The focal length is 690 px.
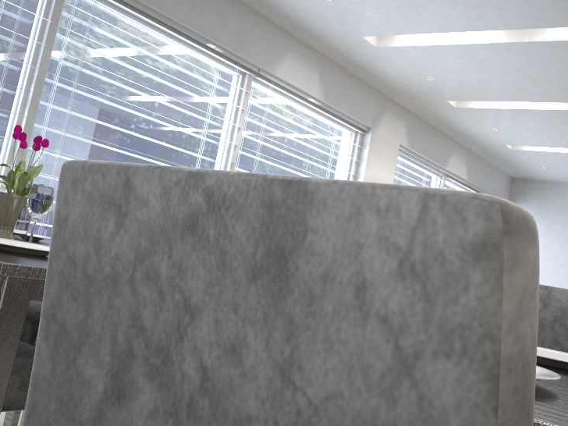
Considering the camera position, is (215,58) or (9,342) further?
(215,58)

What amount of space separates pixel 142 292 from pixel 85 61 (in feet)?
13.0

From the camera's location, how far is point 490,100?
6314 millimetres

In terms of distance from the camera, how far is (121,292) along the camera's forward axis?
48cm

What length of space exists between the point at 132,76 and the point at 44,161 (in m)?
0.84

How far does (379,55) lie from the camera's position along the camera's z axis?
5602mm

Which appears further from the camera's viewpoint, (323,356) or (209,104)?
(209,104)

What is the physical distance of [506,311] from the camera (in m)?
0.30

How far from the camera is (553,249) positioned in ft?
31.7

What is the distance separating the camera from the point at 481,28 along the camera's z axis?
15.2ft

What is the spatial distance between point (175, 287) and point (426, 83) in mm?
6016

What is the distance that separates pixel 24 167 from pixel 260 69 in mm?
3751

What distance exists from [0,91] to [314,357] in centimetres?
367

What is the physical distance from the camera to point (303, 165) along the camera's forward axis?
610 cm

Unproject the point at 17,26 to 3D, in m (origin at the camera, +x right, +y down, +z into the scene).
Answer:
(-1.48, -1.03, 3.76)

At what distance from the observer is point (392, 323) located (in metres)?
0.33

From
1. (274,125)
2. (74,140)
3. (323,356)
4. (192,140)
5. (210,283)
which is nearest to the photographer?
(323,356)

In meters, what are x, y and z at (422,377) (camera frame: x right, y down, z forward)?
(0.06, 0.08, 0.32)

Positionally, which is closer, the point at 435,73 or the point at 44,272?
the point at 44,272

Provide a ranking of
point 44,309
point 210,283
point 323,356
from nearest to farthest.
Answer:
point 323,356 < point 210,283 < point 44,309

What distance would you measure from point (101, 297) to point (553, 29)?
4758mm

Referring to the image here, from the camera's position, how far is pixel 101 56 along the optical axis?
4.23 metres

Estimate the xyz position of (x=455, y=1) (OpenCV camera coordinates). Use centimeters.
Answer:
(108, -134, 426)
